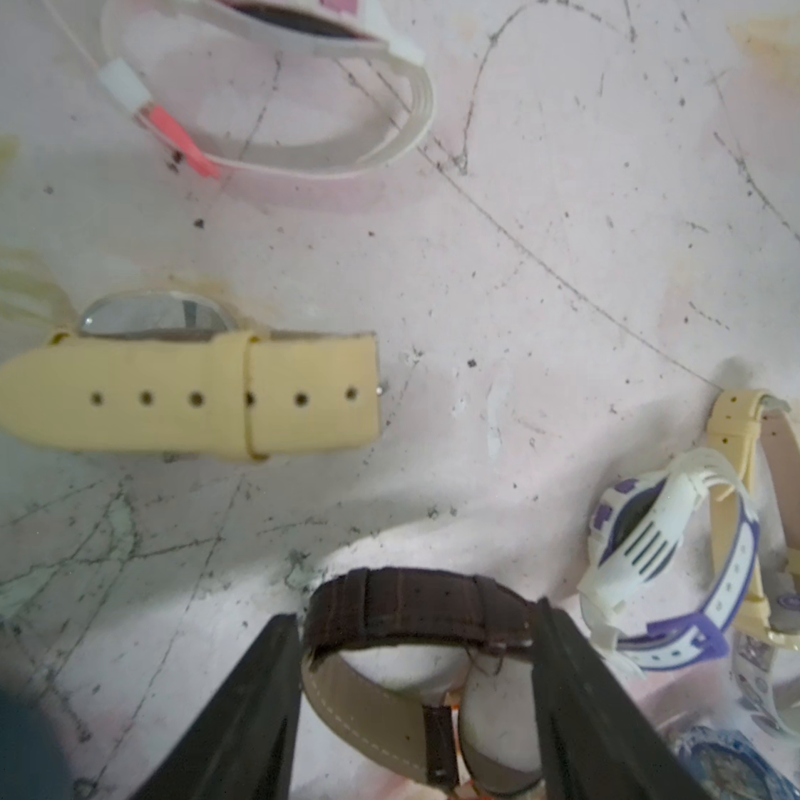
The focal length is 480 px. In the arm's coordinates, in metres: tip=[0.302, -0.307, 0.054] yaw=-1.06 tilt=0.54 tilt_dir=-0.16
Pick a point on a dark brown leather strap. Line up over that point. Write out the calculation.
Dark brown leather strap: at (413, 610)
Going straight down, the gripper lands at: (396, 604)
Offset right in the image ≈ 0.003 m
Offset up in the image ≈ -0.002 m
Image right, in the arm's axes = (cos(yaw), sin(yaw)) = (cos(-1.06), sin(-1.06)) = (0.489, -0.872)
Image up, in the arm's axes = (-sin(yaw), cos(yaw)) = (0.872, 0.489)
Move = offset right * image right + offset up * image up = 0.003 * (0.489, -0.872) + (-0.002) * (0.872, 0.489) = (0.000, -0.004) m
New position = tip + move = (0.302, -0.307) + (0.000, -0.004) = (0.302, -0.311) m
Length of the move = sqrt(0.000^2 + (-0.004)^2) = 0.004 m
Lined up before the move (within 0.02 m)? 0.004 < 0.02, so yes
